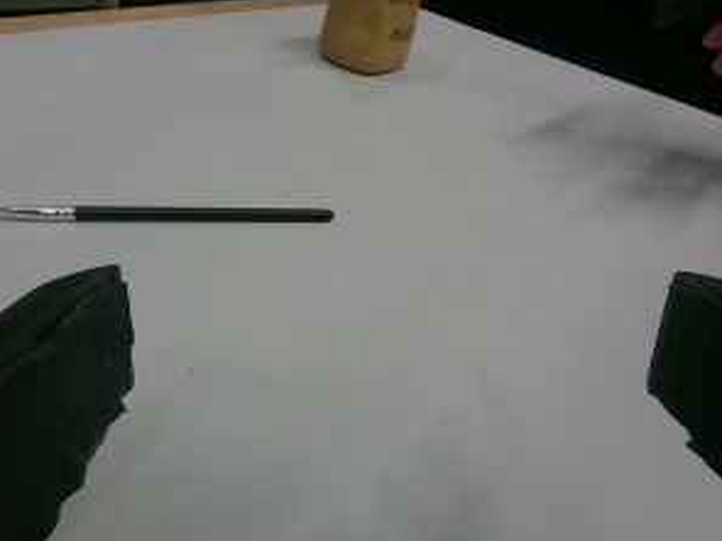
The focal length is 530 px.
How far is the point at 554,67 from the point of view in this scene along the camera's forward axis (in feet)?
1.92

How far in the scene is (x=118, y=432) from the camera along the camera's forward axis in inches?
5.86

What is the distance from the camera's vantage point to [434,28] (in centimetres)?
61.4

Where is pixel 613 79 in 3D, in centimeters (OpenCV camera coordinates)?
(27.7, -21.0, 59.1)

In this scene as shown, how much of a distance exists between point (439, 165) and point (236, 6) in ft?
1.24

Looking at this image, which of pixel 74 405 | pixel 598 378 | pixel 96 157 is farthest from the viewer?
pixel 96 157

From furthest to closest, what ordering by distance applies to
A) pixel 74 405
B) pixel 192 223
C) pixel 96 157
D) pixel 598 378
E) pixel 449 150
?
1. pixel 449 150
2. pixel 96 157
3. pixel 192 223
4. pixel 598 378
5. pixel 74 405

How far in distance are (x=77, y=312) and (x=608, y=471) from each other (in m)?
0.17

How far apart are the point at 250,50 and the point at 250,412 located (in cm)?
35.4

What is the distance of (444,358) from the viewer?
0.20m

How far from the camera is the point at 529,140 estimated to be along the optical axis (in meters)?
0.40

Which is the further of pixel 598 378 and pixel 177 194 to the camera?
pixel 177 194

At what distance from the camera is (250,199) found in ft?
0.85

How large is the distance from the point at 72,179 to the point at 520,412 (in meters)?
0.22

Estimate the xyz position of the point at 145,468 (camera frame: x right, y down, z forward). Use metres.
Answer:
(-0.059, 0.055, 0.143)

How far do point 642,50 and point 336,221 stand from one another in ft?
1.67

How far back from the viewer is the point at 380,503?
15.1 centimetres

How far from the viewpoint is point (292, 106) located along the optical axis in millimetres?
358

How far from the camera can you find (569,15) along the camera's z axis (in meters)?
0.62

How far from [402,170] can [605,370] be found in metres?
0.16

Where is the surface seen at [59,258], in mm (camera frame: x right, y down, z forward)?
(-116, -5, 198)

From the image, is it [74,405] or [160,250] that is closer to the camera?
[74,405]
